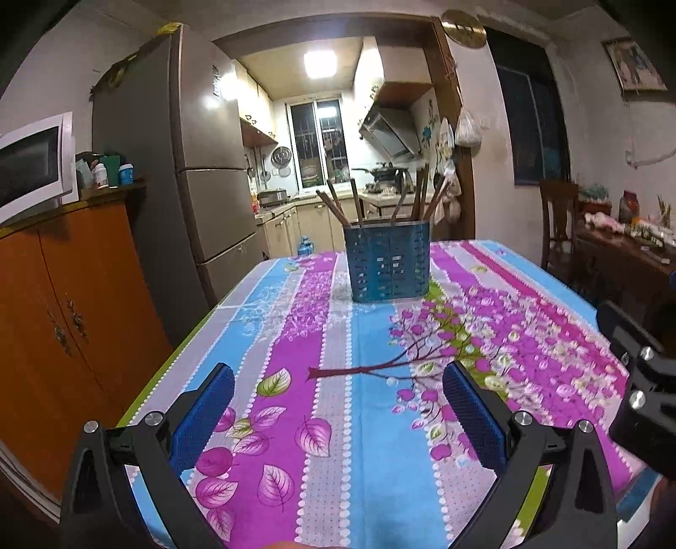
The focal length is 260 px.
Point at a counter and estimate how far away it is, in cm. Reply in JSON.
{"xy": [372, 427], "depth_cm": 23.6}
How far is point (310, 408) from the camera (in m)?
0.272
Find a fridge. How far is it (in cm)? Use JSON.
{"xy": [186, 182], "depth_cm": 76.2}
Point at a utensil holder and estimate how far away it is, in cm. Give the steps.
Position in the image: (388, 263)
Edge pixels: (348, 265), (429, 257)
Span in the image = √((429 − 348)² + (265 − 257)²) = 81 px
Actual span ≈ 14.8 cm
Depth = focal length × actual span ÷ span in the image = 260 × 14.8 ÷ 81 = 47.5 cm
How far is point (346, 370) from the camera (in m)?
0.323
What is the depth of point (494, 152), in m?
1.306
